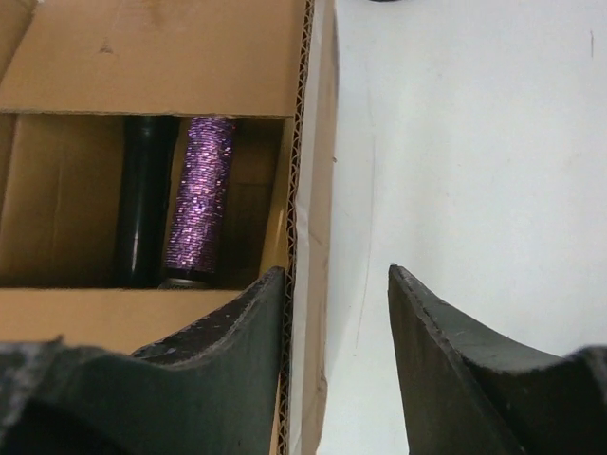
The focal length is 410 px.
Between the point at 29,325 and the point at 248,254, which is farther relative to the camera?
the point at 248,254

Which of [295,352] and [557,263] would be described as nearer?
[295,352]

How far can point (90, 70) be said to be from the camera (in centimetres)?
26.0

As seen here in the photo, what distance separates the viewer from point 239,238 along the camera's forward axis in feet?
1.215

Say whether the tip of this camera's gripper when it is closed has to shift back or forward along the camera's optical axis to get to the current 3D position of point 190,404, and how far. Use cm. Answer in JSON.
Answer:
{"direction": "back", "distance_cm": 9.8}

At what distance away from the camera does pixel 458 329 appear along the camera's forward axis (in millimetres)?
86

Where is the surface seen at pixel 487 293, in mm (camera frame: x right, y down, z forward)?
(156, 56, 334)

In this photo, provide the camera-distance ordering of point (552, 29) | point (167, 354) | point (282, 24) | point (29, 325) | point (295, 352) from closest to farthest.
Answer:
point (167, 354) < point (295, 352) < point (29, 325) < point (282, 24) < point (552, 29)

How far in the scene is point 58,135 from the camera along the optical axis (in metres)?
0.316

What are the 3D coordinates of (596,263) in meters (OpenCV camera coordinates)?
(0.247, 0.031, 0.321)

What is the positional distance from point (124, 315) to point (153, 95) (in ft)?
0.414

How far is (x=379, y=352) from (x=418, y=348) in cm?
26.6

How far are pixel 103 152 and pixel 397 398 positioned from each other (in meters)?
0.321

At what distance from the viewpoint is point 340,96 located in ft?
1.252

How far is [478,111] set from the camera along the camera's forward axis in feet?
1.171

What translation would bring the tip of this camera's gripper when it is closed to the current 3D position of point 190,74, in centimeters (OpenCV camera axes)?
(-7.9, -10.8, 9.9)

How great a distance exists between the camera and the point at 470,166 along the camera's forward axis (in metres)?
0.351

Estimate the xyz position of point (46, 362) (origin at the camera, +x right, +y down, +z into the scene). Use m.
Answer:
(-0.021, 0.011, 0.036)

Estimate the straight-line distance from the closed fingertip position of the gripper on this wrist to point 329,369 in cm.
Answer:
22.5

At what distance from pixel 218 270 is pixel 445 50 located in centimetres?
29.1

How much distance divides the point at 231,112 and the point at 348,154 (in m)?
0.161

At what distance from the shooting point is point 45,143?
1.008 ft

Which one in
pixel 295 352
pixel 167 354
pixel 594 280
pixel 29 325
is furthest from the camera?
pixel 594 280

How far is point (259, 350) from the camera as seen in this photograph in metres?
0.092

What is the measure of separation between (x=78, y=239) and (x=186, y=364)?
1.015ft

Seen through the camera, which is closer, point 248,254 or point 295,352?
point 295,352

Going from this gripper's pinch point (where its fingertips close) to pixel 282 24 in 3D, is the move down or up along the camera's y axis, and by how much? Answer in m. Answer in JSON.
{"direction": "up", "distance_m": 0.144}
